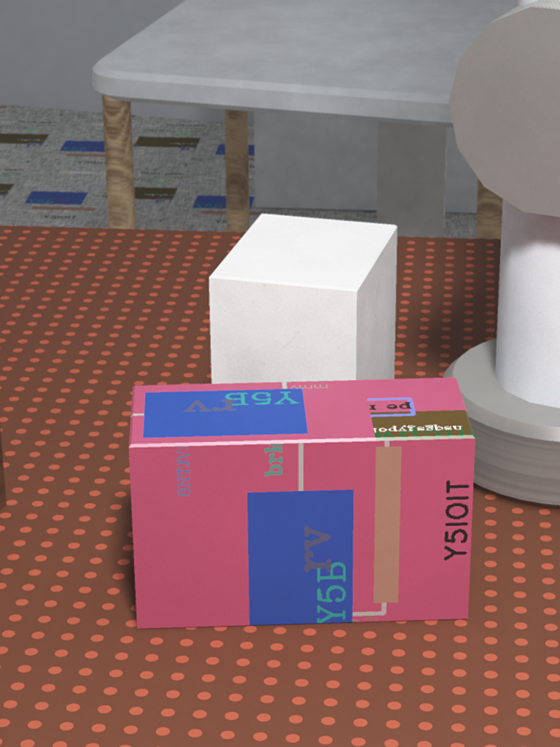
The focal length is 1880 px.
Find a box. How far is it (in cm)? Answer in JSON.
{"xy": [301, 502], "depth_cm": 63.0}
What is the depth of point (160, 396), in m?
0.652
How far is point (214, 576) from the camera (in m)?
0.640
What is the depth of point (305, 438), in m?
0.622
